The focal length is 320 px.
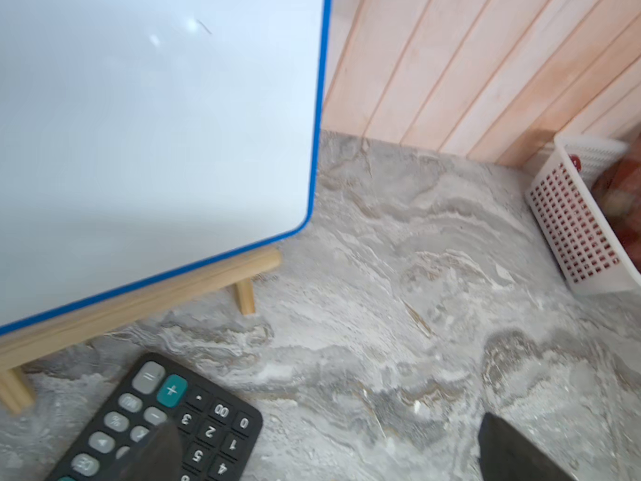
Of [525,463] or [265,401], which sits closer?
[525,463]

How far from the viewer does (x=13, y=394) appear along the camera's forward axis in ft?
0.72

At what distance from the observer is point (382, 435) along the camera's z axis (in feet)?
0.99

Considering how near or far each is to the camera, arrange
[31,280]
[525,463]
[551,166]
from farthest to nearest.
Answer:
[551,166] > [31,280] > [525,463]

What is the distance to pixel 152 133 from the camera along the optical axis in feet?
0.58

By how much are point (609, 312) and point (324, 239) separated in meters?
0.49

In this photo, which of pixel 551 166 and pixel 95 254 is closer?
pixel 95 254

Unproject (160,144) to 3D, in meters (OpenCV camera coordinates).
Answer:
(-0.090, -0.050, 0.182)

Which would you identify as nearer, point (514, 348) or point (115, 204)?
point (115, 204)

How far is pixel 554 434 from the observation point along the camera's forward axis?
359 millimetres

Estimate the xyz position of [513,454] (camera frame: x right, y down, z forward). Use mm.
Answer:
(48, 49, 74)

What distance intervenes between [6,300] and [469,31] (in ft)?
1.62

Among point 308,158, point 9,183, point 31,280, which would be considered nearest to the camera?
point 9,183

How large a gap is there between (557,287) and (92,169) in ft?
1.94

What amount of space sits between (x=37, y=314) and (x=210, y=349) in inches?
5.17

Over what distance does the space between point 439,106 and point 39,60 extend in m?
0.46

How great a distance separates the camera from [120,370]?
264 millimetres

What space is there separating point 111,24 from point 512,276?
510 mm

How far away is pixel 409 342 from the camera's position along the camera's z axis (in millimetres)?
355

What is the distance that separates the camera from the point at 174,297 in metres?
0.22

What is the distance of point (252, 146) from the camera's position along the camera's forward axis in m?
0.21

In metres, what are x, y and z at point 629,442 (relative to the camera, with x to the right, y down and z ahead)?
(0.405, 0.248, 0.390)

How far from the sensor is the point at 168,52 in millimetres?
162
